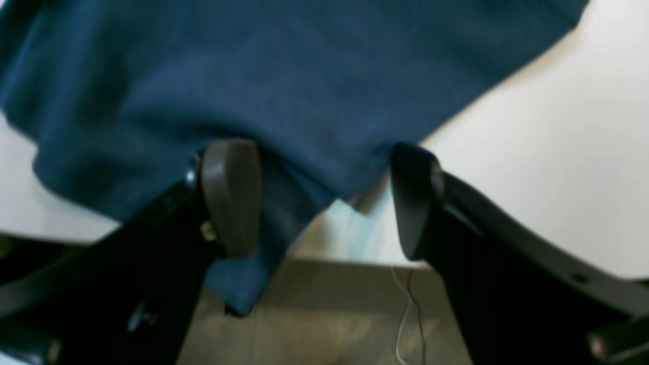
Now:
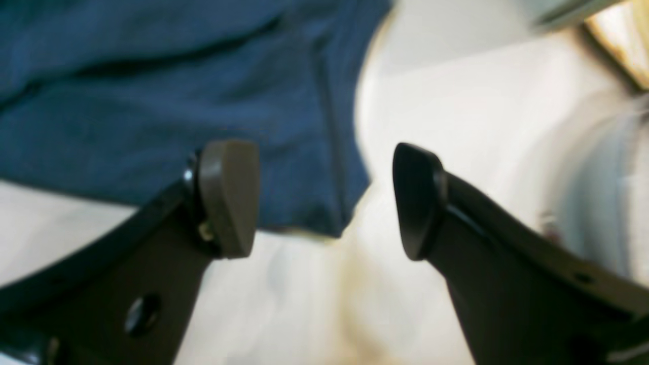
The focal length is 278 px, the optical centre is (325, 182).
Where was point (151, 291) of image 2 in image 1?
on the gripper
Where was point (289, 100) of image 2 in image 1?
out of view
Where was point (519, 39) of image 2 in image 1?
out of view
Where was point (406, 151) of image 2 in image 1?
on the gripper
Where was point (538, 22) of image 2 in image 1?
out of view
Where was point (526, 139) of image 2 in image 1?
out of view
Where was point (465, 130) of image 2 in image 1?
out of view
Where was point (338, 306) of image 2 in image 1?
out of view
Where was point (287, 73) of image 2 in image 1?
out of view
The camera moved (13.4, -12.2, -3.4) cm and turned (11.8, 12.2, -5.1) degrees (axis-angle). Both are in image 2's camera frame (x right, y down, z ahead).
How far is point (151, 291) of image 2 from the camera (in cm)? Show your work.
In image 1: it moves with the camera, so can't triangulate
Depth ≈ 6.6 cm
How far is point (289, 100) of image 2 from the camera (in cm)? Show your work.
In image 1: out of view, so can't triangulate
Depth ≈ 18.4 cm
